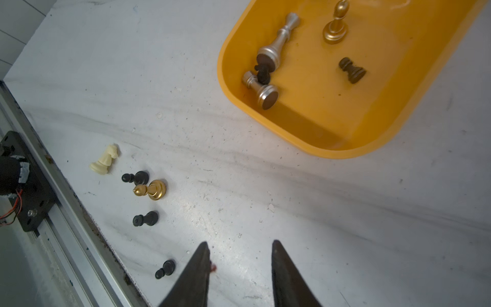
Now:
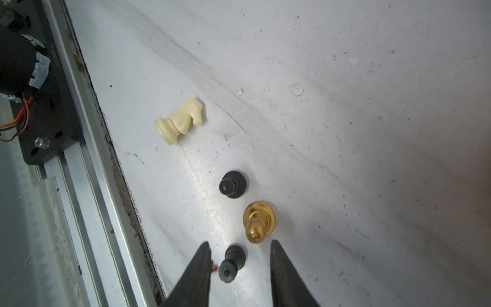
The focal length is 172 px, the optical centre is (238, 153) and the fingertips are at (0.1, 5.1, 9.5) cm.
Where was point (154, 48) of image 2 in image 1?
[86, 129]
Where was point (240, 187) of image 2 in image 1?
[145, 178]
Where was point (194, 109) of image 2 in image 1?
[111, 150]
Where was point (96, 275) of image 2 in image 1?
[83, 283]
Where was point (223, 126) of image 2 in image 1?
[129, 152]
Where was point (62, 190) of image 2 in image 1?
[51, 238]
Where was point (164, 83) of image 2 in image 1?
[95, 145]
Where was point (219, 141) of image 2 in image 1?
[130, 160]
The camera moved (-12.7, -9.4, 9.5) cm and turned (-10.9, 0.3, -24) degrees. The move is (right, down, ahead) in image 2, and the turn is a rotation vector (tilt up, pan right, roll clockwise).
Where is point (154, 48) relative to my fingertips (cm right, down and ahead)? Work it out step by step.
Same point in image 1: (86, 129)
Lens distortion: small
With the camera's turn undone = (86, 129) rotated by (10.9, -0.3, 24) degrees = (104, 28)
Shift in x = 104 - 154 = -50 px
Pixels from centre = 104 - 238 = -134 px
Depth = (focal length * move right - pixels from centre * move ahead) / shift = (172 * (-12.7) - (-134) * 9.5) / (-50) = (-2184.4 - (-1273)) / (-50) = -911.4 / (-50) = 18.2 cm
Right of the camera: about -8.9 cm
Down from the camera: about -10.4 cm
From the fingertips = (right, down, depth) - fingertips = (-8.9, -10.4, 18.2) - (0.1, 5.1, 9.5) = (-9.0, -15.5, 8.7) cm
Between the fingers? no
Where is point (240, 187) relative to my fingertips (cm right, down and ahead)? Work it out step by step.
Same point in image 1: (145, 178)
Lens distortion: small
With the camera's turn undone = (145, 178) rotated by (10.9, -0.3, 24) degrees = (147, 105)
Shift in x = 147 - 240 = -93 px
Pixels from centre = 147 - 238 = -91 px
Depth = (focal length * move right - pixels from centre * move ahead) / shift = (172 * (-12.7) - (-91) * 9.5) / (-93) = (-2184.4 - (-864.5)) / (-93) = -1319.9 / (-93) = 14.2 cm
Right of the camera: about 0.1 cm
Down from the camera: about 2.6 cm
From the fingertips = (right, down, depth) - fingertips = (0.1, 2.6, 14.2) - (0.1, 5.1, 9.5) = (0.0, -2.5, 4.7) cm
Between the fingers? no
